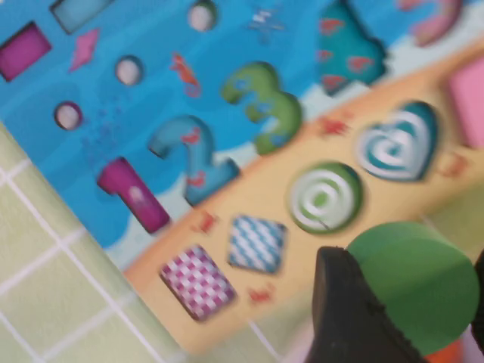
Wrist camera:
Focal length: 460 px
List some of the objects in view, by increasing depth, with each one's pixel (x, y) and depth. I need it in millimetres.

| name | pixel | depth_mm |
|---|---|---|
| wooden number puzzle board | [261, 190] | 209 |
| pink puzzle piece | [193, 277] | 220 |

